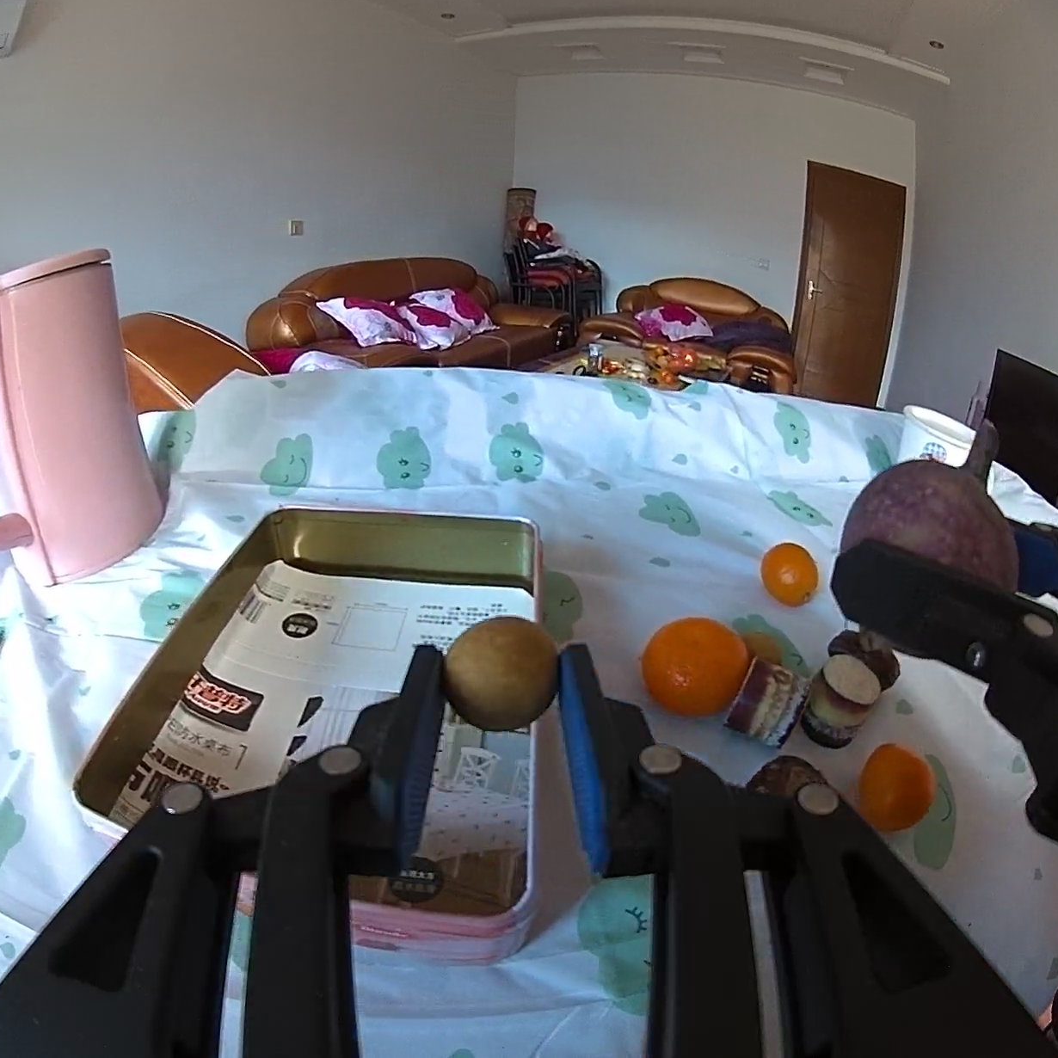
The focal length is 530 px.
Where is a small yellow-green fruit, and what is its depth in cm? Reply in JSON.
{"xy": [499, 667], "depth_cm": 10.6}
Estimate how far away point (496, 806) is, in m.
0.175
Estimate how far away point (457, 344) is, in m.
2.702
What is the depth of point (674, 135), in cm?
331.1
